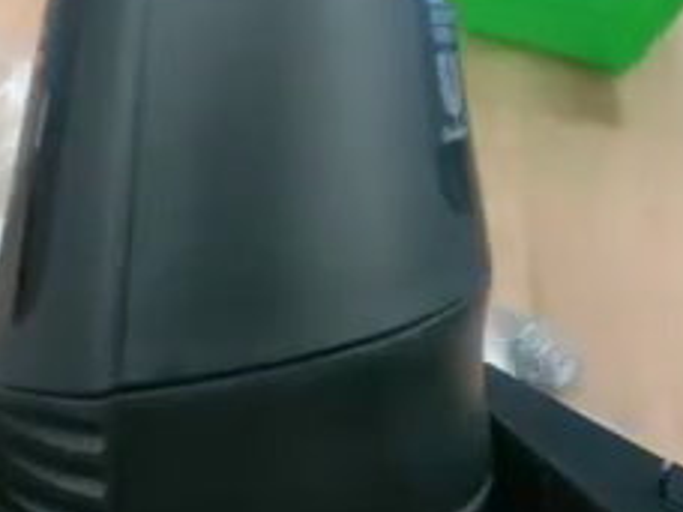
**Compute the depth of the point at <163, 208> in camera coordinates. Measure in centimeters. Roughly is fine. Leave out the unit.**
6

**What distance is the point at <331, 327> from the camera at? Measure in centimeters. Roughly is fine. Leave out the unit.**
6

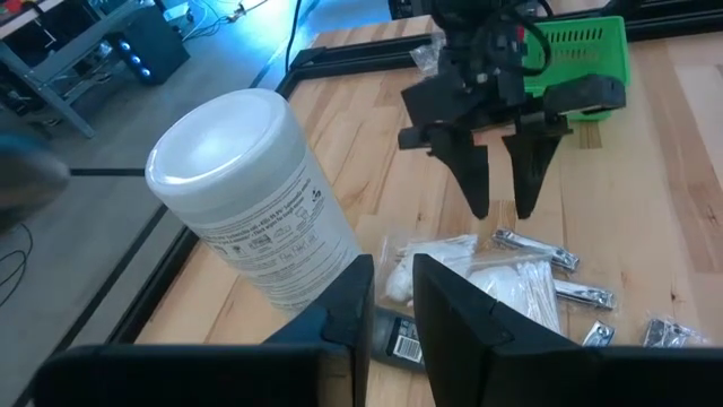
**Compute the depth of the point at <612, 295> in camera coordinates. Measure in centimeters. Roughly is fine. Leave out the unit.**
30

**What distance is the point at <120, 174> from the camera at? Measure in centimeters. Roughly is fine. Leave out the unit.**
247

